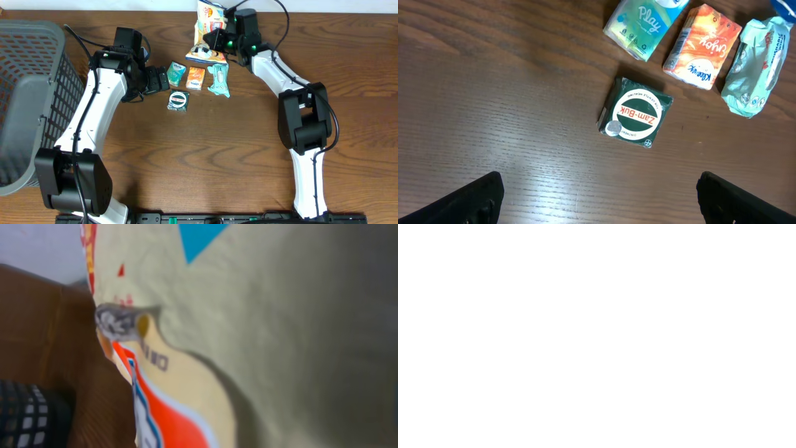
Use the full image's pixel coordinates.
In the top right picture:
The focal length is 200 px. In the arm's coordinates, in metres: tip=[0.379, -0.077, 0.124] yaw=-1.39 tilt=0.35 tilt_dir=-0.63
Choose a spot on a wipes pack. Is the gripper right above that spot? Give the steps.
Wipes pack: pixel (754, 65)
Spot straight below the gripper: (566, 117)
Error right in the image ~ 0.215 m
Error up in the image ~ 0.059 m
Image right, in the arm's axes = (cos(yaw), sin(yaw)) = (cos(-1.39), sin(-1.39)) = (0.180, -0.984)
Image up, in the arm's axes = (-sin(yaw), cos(yaw)) = (0.984, 0.180)
Move = error right * image right + error up * image up = 0.215 * (0.180, -0.984) + 0.059 * (0.984, 0.180) = (0.097, -0.201) m
Target = tip + move = (0.379, -0.077) + (0.097, -0.201) = (0.476, -0.278) m
Distance to move = sqrt(0.097**2 + (-0.201)**2) = 0.223 m
Lined up (within 0.02 m)? 0.223 >= 0.02, so no
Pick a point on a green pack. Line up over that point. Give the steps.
Green pack: pixel (644, 25)
Spot straight below the gripper: (566, 117)
Error right in the image ~ 0.069 m
Error up in the image ~ 0.091 m
Image right, in the arm's axes = (cos(yaw), sin(yaw)) = (cos(-1.39), sin(-1.39)) = (0.180, -0.984)
Image up, in the arm's axes = (-sin(yaw), cos(yaw)) = (0.984, 0.180)
Move = error right * image right + error up * image up = 0.069 * (0.180, -0.984) + 0.091 * (0.984, 0.180) = (0.102, -0.052) m
Target = tip + move = (0.379, -0.077) + (0.102, -0.052) = (0.481, -0.129) m
Distance to move = sqrt(0.102**2 + (-0.052)**2) = 0.114 m
Already lined up (within 0.02 m)? 0.114 >= 0.02, so no
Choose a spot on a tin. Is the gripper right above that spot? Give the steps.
Tin: pixel (635, 113)
Spot straight below the gripper: (566, 117)
Error right in the image ~ 0.068 m
Error up in the image ~ 0.008 m
Image right, in the arm's axes = (cos(yaw), sin(yaw)) = (cos(-1.39), sin(-1.39)) = (0.180, -0.984)
Image up, in the arm's axes = (-sin(yaw), cos(yaw)) = (0.984, 0.180)
Move = error right * image right + error up * image up = 0.068 * (0.180, -0.984) + 0.008 * (0.984, 0.180) = (0.020, -0.065) m
Target = tip + move = (0.379, -0.077) + (0.020, -0.065) = (0.399, -0.142) m
Distance to move = sqrt(0.020**2 + (-0.065)**2) = 0.068 m
Lined up (within 0.02 m)? 0.068 >= 0.02, so no
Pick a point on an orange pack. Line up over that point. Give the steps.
Orange pack: pixel (702, 46)
Spot straight below the gripper: (566, 117)
Error right in the image ~ 0.135 m
Error up in the image ~ 0.076 m
Image right, in the arm's axes = (cos(yaw), sin(yaw)) = (cos(-1.39), sin(-1.39)) = (0.180, -0.984)
Image up, in the arm's axes = (-sin(yaw), cos(yaw)) = (0.984, 0.180)
Move = error right * image right + error up * image up = 0.135 * (0.180, -0.984) + 0.076 * (0.984, 0.180) = (0.099, -0.119) m
Target = tip + move = (0.379, -0.077) + (0.099, -0.119) = (0.478, -0.196) m
Distance to move = sqrt(0.099**2 + (-0.119)**2) = 0.155 m
Already lined up (within 0.02 m)? 0.155 >= 0.02, so no
